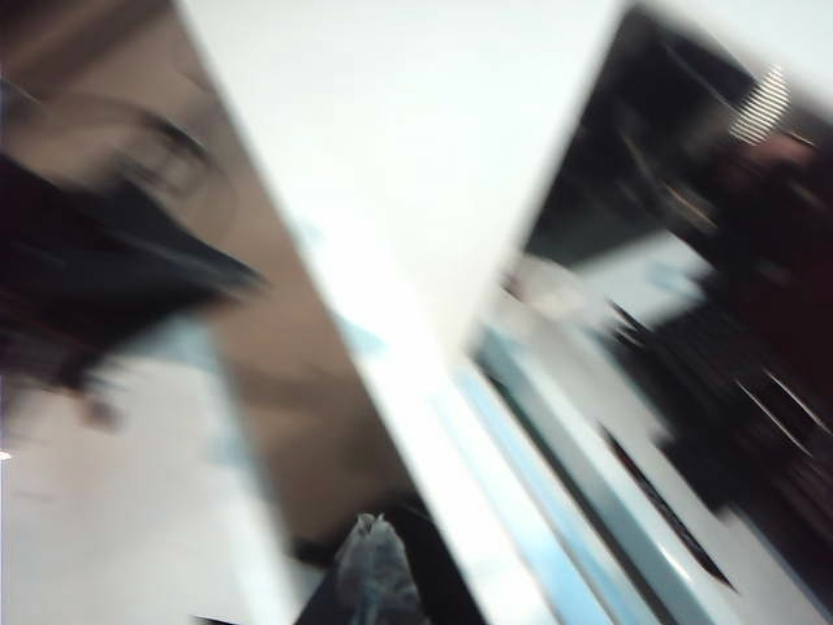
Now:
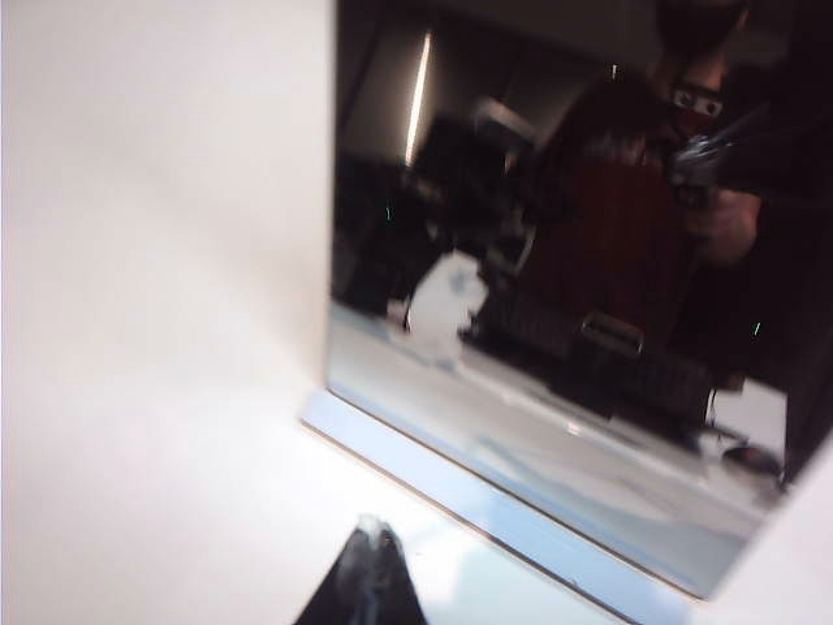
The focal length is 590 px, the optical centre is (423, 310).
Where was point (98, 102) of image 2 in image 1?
out of view
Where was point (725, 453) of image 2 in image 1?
out of view
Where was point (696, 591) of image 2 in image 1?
out of view
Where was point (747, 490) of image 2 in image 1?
out of view
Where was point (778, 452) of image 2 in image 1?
out of view
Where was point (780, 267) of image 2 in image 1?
out of view
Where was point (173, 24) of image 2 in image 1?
out of view
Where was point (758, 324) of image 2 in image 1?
out of view
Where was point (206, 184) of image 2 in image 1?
out of view
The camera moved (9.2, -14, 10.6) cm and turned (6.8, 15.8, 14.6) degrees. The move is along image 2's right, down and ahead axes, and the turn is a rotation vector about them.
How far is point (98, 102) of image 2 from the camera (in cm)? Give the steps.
In image 1: out of view, so can't triangulate
Depth ≈ 42.0 cm
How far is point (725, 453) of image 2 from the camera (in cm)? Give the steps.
In image 1: out of view, so can't triangulate
Depth ≈ 20.4 cm
